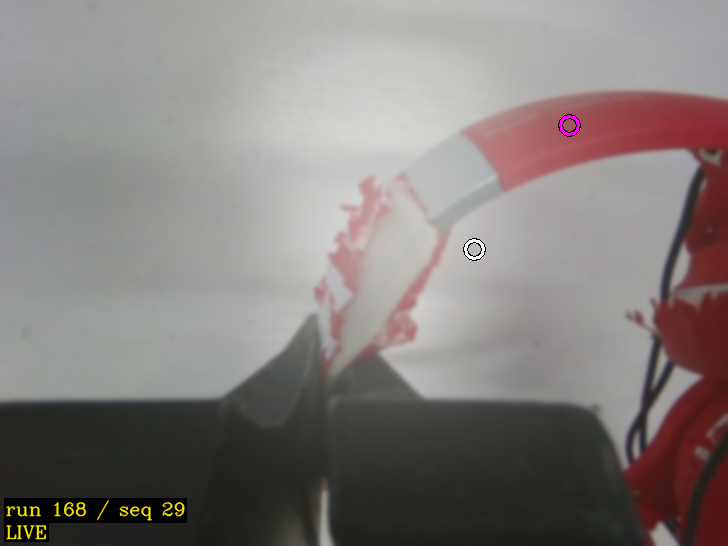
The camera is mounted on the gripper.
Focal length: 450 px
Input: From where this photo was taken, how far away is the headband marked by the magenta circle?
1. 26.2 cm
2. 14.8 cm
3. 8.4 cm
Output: 3
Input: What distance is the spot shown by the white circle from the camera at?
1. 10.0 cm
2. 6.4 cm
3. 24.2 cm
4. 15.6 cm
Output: 3
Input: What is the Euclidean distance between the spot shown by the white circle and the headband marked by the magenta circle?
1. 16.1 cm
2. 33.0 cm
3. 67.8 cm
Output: 1
